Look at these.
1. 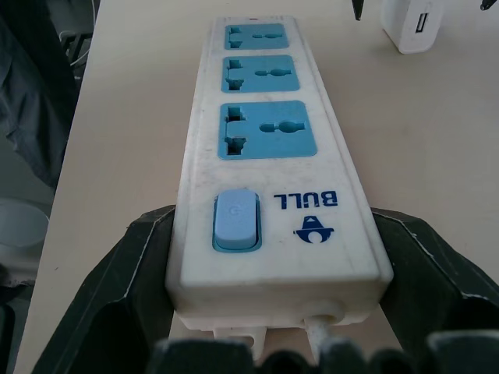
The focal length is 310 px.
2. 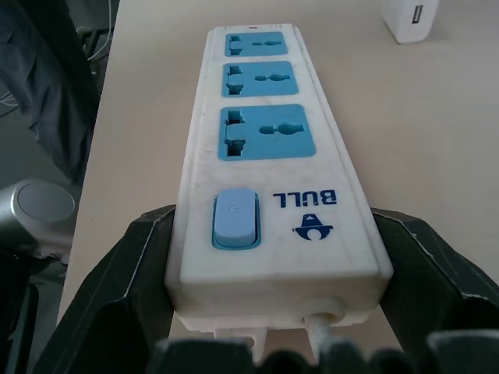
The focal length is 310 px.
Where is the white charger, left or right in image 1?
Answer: right
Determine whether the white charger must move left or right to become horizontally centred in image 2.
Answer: left
